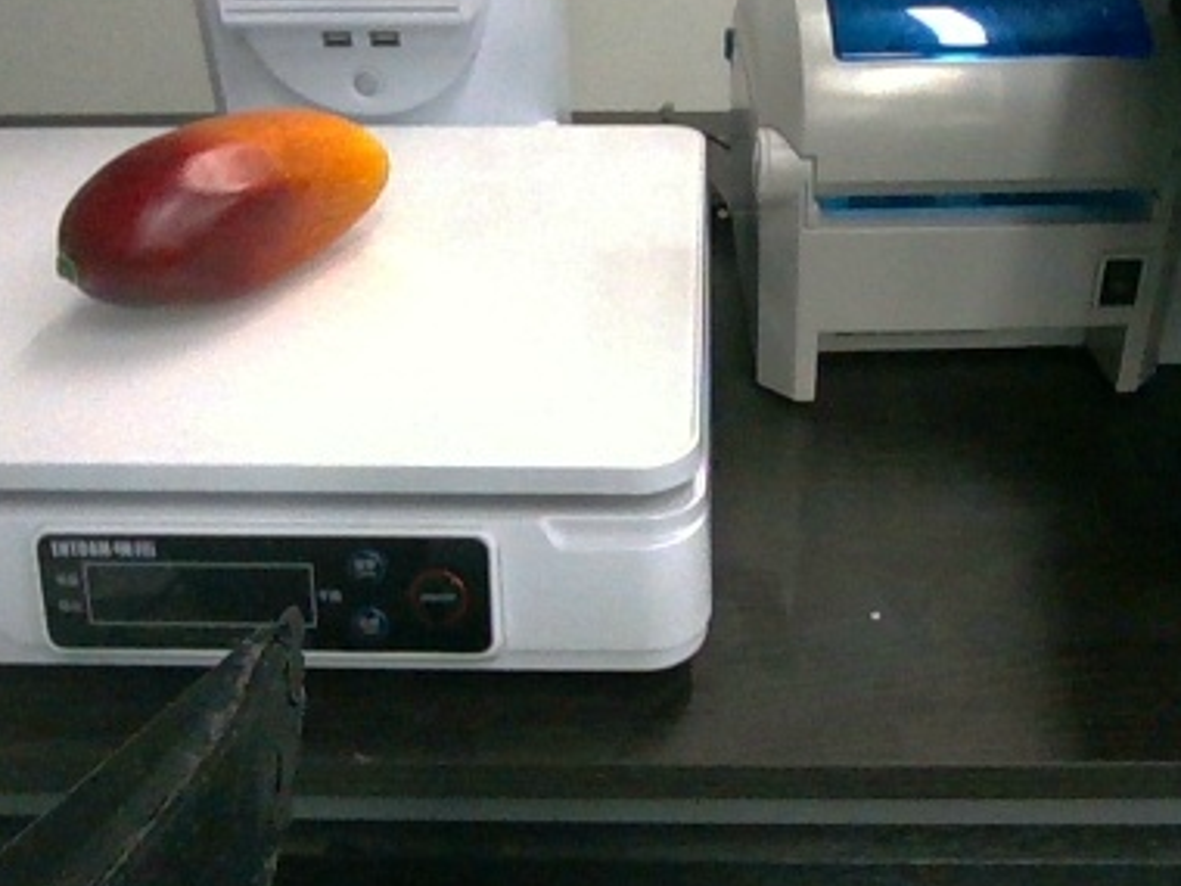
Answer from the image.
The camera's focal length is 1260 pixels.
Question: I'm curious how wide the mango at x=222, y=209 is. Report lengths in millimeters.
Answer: 60

